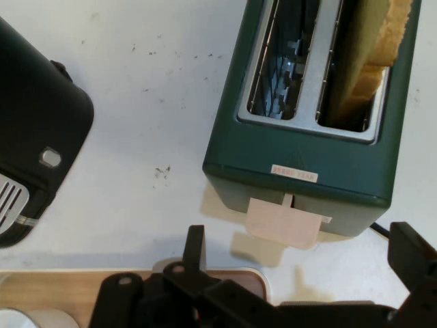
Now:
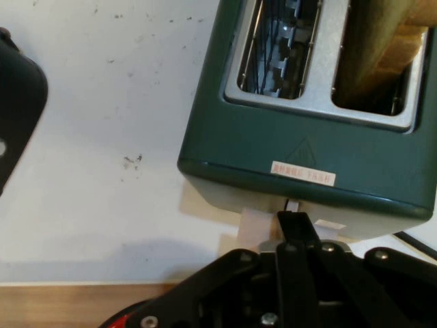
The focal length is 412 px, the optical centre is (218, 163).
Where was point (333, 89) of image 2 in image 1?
[318, 112]
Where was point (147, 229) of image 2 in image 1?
[174, 227]
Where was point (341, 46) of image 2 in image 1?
[324, 81]
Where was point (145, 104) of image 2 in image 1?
[173, 124]
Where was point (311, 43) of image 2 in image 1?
[302, 78]
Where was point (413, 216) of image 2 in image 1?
[377, 206]
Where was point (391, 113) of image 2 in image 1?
[361, 130]
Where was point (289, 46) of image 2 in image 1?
[290, 77]
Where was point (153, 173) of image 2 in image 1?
[179, 181]
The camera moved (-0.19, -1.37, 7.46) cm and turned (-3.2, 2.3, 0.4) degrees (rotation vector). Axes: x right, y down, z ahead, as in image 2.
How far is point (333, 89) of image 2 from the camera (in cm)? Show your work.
In image 1: (318, 112)
Lens distortion: small
With the camera's turn undone = (318, 112) rotated by (3.2, -2.3, -0.4) degrees = (301, 88)
Shift in x = 301 - 333 = -32 px
Pixels from centre = 301 - 218 = 83 px
Depth = (focal length * move right - pixels from centre * move ahead) / shift = (412 * (-0.19) - 83 * 7.46) / (-32) = (-78.28 - 619.18) / (-32) = -697.46 / (-32) = 21.8 cm
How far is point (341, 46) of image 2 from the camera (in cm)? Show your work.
In image 1: (324, 81)
Lens distortion: small
With the camera's turn undone = (324, 81) rotated by (3.2, -2.3, -0.4) degrees = (307, 57)
Shift in x = 307 - 341 = -34 px
Pixels from centre = 307 - 218 = 89 px
Depth = (focal length * move right - pixels from centre * move ahead) / shift = (412 * (-0.19) - 89 * 7.46) / (-34) = (-78.28 - 663.94) / (-34) = -742.22 / (-34) = 21.8 cm
